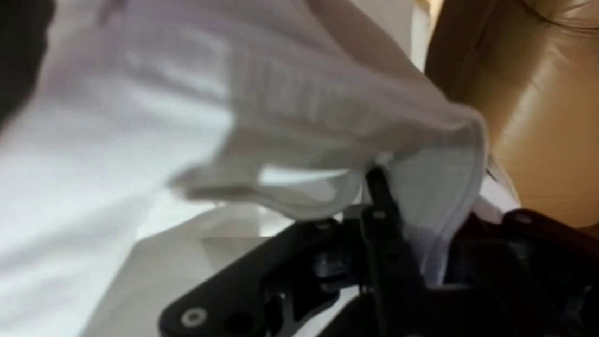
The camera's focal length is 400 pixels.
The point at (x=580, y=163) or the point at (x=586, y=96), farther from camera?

the point at (x=580, y=163)

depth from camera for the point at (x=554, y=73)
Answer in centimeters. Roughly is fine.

57 cm

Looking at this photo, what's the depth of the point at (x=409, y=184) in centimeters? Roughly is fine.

14 cm

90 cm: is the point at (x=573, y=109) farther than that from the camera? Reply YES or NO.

NO

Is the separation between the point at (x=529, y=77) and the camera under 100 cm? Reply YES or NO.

YES

